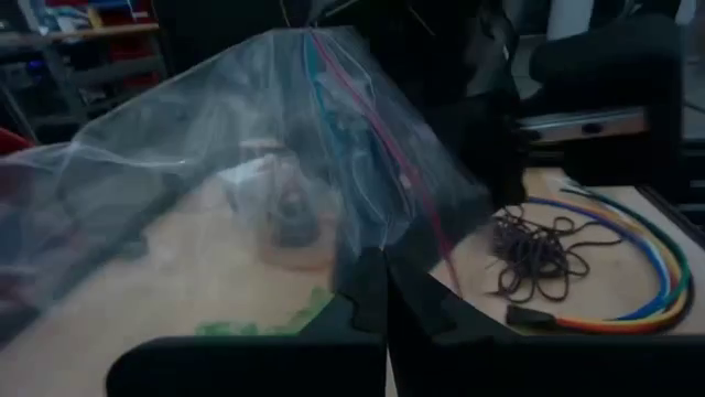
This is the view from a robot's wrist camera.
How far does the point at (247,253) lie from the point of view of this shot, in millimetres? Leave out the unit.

459

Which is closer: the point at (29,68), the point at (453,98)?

point at (453,98)

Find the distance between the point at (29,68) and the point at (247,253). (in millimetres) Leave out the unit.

3621

